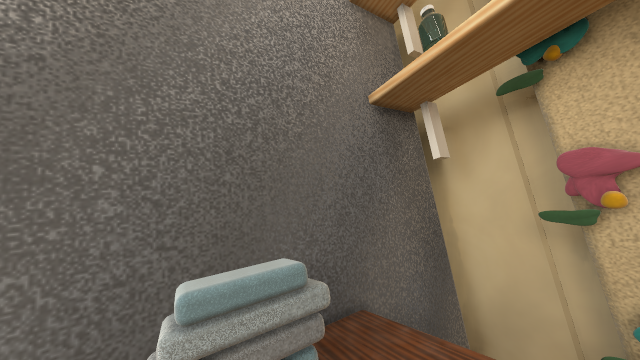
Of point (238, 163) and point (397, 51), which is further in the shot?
point (397, 51)

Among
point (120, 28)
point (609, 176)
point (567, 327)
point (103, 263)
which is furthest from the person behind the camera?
point (567, 327)

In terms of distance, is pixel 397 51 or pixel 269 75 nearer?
pixel 269 75

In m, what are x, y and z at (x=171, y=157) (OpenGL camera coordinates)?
(-0.324, 0.049, -0.490)

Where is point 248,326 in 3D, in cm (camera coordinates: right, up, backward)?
(-10.4, -21.3, -32.6)

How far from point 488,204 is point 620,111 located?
45.1 centimetres

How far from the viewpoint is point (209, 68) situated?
0.579 m

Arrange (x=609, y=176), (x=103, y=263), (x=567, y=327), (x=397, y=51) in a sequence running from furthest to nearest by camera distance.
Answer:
(x=397, y=51) > (x=567, y=327) > (x=609, y=176) > (x=103, y=263)

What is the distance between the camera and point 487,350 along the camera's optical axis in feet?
3.079

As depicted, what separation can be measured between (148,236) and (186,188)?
4.50 inches

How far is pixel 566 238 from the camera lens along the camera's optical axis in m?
0.737

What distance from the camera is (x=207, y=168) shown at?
523 mm

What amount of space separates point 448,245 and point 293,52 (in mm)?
1057

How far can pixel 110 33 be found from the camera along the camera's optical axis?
1.586ft

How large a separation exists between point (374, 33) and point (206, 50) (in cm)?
75.5

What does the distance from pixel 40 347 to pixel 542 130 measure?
1.343 m

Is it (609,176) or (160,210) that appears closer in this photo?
(160,210)

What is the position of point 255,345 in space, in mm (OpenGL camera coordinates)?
(-94, -241, -327)

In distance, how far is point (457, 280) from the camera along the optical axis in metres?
1.032

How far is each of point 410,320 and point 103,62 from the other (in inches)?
41.74

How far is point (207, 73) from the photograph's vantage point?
1.881 feet

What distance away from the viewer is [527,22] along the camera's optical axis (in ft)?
1.873

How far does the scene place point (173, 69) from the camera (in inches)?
20.99
